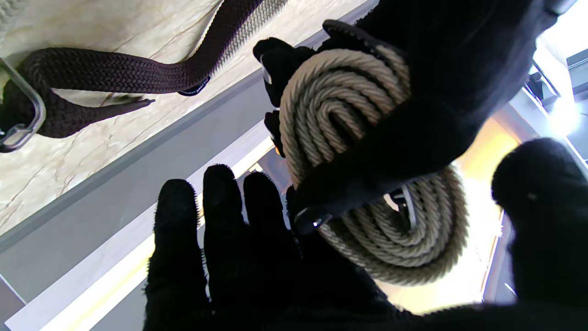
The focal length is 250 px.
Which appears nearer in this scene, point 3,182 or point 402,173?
point 402,173

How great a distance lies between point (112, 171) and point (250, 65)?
0.278 metres

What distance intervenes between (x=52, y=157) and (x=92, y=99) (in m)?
0.083

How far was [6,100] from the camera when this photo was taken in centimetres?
13.1

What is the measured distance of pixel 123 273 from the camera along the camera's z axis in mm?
315

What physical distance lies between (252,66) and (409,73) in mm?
419

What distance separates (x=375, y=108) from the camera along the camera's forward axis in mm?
98

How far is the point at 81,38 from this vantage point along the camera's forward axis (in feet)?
0.537

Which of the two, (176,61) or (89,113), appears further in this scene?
(176,61)

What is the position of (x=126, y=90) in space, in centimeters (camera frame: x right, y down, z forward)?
(-14.2, -6.3, 21.2)

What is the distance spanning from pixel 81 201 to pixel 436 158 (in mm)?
415

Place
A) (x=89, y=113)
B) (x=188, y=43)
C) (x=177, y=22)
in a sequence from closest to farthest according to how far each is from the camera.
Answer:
(x=89, y=113), (x=177, y=22), (x=188, y=43)

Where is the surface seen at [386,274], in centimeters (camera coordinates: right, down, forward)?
(3.8, 4.5, 10.2)

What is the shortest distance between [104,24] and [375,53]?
182 mm

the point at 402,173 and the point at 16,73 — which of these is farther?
the point at 16,73

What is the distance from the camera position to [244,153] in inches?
16.82

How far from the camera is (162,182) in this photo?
0.370 metres

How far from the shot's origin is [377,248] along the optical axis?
103 millimetres

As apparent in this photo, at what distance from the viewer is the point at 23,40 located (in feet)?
0.450

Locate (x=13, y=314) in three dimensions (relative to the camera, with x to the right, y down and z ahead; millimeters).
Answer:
(-311, 165, 269)

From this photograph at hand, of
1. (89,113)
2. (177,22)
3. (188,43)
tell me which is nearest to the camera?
(89,113)

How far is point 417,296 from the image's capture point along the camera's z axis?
0.482m

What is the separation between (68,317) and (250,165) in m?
0.292
